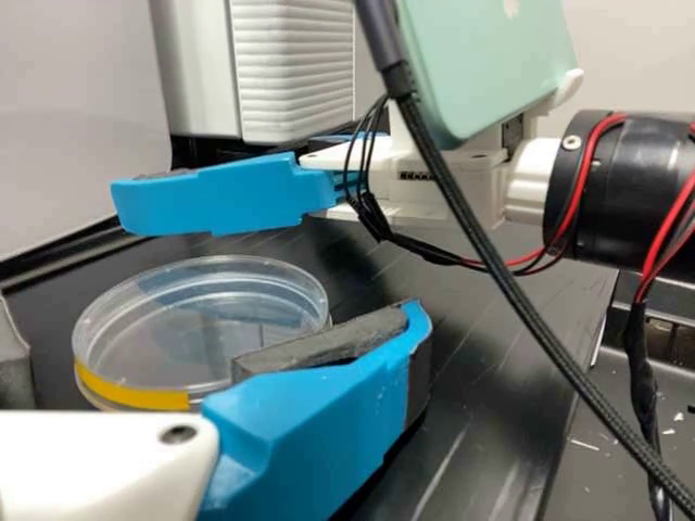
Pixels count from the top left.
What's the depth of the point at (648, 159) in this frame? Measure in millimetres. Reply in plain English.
The range from the camera to the point at (648, 159) is 149 millimetres.
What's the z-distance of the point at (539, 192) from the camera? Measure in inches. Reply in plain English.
Seen from the camera, the point at (539, 192) lies at a depth of 6.8 inches.
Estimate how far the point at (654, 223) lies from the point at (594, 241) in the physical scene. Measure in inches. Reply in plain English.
The distance of the point at (594, 241) from the point at (654, 223) is about 0.7 inches.
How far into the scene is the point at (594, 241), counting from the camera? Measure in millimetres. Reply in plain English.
Relative to the camera, the point at (594, 241) sits at a depth of 163 millimetres.
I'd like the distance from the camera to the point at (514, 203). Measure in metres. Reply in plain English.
Relative to the camera, the point at (514, 203) sits at a depth of 0.181 metres.
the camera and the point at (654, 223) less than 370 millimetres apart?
Yes
